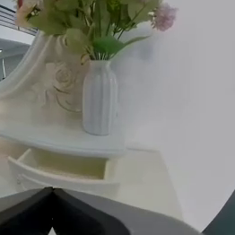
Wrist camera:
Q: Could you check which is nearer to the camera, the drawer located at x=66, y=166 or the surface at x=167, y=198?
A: the drawer located at x=66, y=166
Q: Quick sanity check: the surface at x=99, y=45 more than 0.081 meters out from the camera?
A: yes
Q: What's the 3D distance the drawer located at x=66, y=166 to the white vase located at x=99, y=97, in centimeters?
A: approx. 13.7 centimeters
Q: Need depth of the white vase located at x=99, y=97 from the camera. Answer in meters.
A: approx. 0.223 meters
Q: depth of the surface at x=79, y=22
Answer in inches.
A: approx. 7.0 inches
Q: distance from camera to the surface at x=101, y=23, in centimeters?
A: approx. 19.1 centimeters
